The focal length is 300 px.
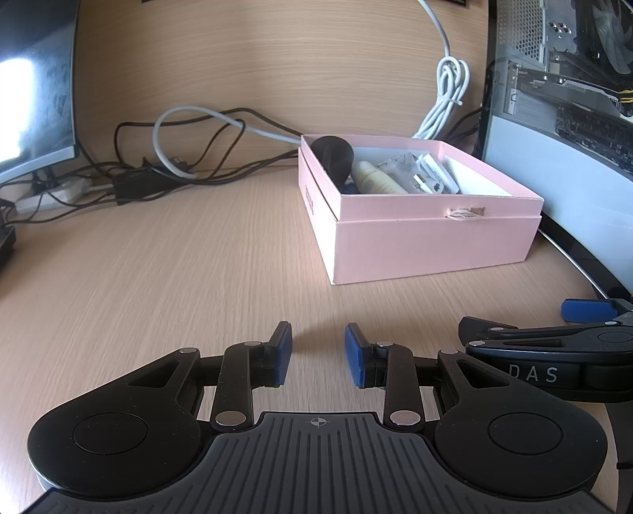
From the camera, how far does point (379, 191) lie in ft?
0.852

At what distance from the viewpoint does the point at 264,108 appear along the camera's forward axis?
383mm

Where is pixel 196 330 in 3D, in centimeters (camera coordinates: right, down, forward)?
(-7.6, 4.4, 17.4)

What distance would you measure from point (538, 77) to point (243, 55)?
411mm

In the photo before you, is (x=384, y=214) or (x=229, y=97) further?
(x=229, y=97)

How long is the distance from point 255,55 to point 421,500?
45.7 cm

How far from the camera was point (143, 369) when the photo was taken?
0.074 meters

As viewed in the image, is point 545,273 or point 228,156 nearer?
point 545,273

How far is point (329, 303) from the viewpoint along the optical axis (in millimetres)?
197

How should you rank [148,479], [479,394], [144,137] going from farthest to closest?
[144,137] → [479,394] → [148,479]

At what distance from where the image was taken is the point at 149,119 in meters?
0.364

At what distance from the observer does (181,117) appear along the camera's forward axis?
36.5 centimetres

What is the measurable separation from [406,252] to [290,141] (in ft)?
0.885

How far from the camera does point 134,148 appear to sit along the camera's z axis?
38.6 cm

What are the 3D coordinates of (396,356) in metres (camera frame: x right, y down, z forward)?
(0.027, 0.032, 0.092)

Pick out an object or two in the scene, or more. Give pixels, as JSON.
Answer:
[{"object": "monitor", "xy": [36, 87]}]

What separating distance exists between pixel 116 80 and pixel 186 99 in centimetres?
13.2

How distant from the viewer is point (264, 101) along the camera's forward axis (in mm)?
377
